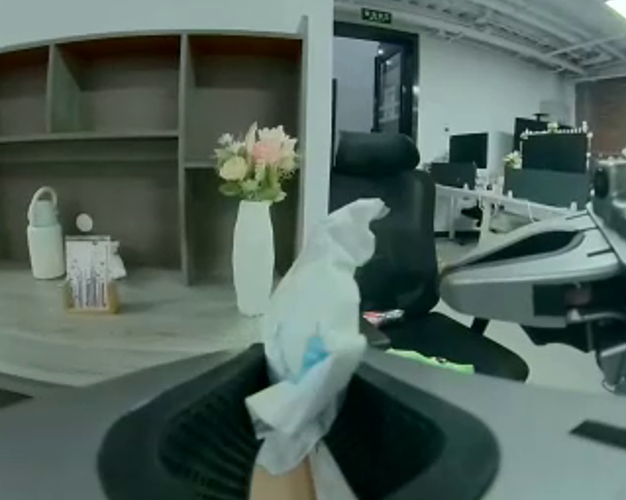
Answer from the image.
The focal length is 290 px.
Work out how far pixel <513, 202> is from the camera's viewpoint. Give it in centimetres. 209.8 centimetres
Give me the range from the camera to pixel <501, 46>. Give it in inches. 114.3 inches
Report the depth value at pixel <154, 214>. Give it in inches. 26.4 inches
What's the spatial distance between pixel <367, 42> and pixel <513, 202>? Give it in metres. 2.546 metres
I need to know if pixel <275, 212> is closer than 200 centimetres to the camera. yes
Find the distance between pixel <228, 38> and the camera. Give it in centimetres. 48.9 centimetres
